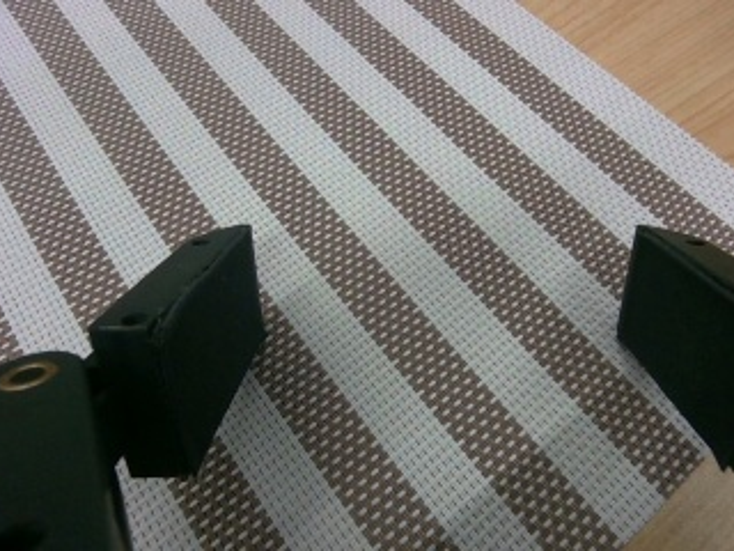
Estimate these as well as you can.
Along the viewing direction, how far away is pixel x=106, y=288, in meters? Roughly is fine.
about 0.11 meters

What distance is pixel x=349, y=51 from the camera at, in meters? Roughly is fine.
about 0.14 meters

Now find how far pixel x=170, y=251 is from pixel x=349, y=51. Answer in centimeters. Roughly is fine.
about 7 centimeters

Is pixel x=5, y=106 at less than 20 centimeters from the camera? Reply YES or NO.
YES

